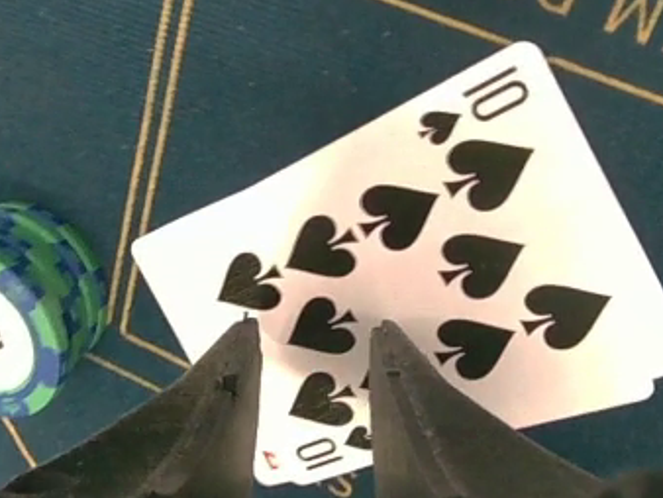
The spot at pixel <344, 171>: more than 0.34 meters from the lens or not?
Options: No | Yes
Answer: No
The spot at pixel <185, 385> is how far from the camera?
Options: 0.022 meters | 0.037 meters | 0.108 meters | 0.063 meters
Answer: 0.108 meters
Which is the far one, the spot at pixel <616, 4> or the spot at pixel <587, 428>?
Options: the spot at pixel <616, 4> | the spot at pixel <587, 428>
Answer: the spot at pixel <587, 428>
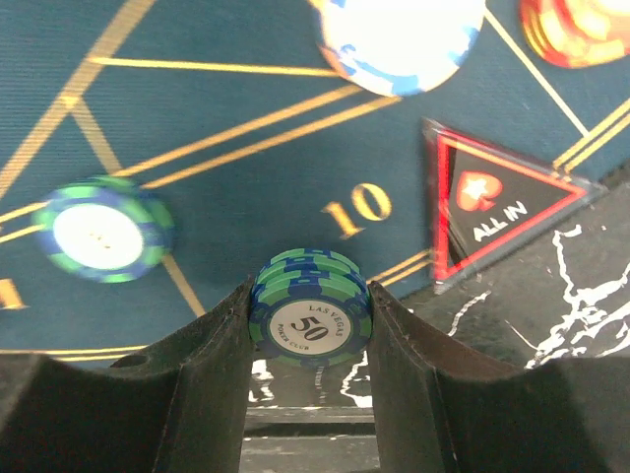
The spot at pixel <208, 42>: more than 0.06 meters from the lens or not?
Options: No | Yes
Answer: Yes
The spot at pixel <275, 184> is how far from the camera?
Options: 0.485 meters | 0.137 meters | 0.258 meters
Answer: 0.137 meters
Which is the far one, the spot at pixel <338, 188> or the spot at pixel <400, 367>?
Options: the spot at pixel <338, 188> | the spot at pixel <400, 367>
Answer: the spot at pixel <338, 188>
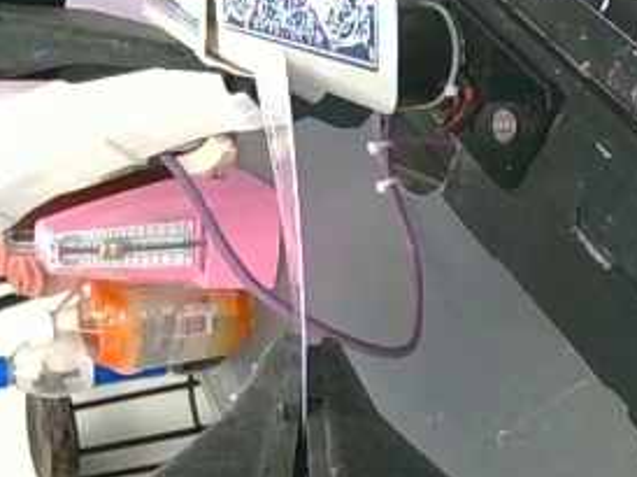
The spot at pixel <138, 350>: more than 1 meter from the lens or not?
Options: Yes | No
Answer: No
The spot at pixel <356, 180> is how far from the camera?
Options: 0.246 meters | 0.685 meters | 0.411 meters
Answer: 0.685 meters
